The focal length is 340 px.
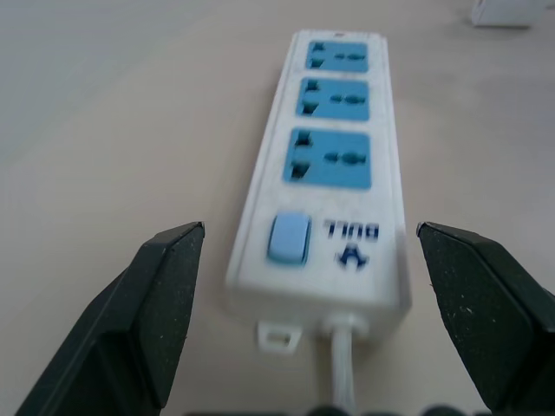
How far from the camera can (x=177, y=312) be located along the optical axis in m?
0.079

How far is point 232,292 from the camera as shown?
104 mm

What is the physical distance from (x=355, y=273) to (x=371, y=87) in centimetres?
10.2

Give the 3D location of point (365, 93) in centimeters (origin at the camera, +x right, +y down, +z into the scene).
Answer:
(4.1, -5.5, 16.1)

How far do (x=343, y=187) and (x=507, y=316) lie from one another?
0.069 m

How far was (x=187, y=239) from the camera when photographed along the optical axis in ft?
0.300

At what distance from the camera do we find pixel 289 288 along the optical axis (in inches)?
3.92

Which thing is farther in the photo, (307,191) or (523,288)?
(307,191)

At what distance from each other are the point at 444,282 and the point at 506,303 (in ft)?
0.079

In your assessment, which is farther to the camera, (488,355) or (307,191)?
(307,191)

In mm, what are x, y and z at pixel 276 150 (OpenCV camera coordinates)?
(-1, -24, 137)

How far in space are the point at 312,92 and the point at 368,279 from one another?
9.9 cm

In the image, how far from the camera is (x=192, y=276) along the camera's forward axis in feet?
0.310

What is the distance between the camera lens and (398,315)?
0.098 metres

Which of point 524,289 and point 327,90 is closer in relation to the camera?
point 524,289

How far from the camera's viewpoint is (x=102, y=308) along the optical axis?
62 millimetres

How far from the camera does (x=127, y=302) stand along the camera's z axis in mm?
62

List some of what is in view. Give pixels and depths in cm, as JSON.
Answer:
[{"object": "pale blue switch", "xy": [288, 238], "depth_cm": 10.6}]
